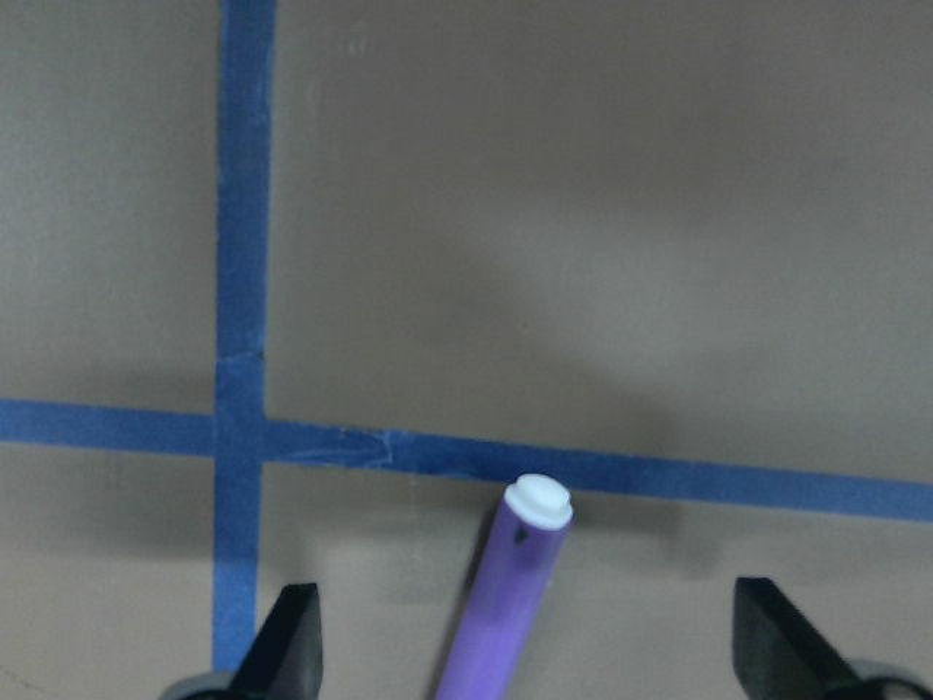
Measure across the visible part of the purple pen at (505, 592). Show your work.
Real size ≈ 1.5 cm
Endpoints: (474, 582), (538, 604)
Size in pixels = sqrt((538 - 474)^2 + (604 - 582)^2) = 68 px
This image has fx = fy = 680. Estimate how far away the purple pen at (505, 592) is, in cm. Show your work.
Distance = focal length * real size / size in pixels = 680 * 1.5 / 68 = 15.0 cm
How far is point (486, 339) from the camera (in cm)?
14.3
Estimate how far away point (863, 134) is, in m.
0.134
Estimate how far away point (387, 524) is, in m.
0.155
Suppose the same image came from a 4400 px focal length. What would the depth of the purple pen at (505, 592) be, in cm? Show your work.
Distance = focal length * real size / size in pixels = 4400 * 1.5 / 68 = 97.1 cm
